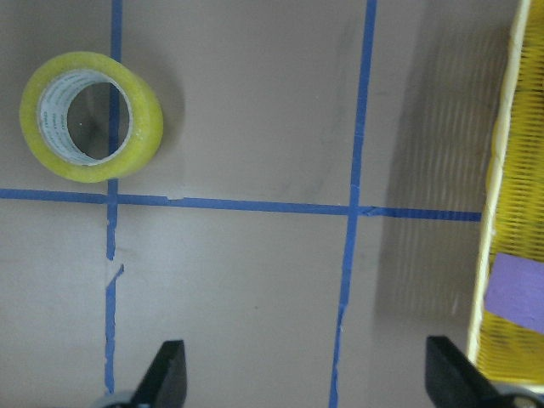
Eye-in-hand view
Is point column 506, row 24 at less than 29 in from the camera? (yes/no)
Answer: yes
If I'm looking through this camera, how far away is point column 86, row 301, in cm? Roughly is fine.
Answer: 41 cm
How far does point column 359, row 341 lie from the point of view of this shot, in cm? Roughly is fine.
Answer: 43 cm
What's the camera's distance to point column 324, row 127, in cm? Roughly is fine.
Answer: 39 cm
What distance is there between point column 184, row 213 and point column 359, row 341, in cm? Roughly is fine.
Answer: 23 cm
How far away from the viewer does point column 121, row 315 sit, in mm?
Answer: 414 mm
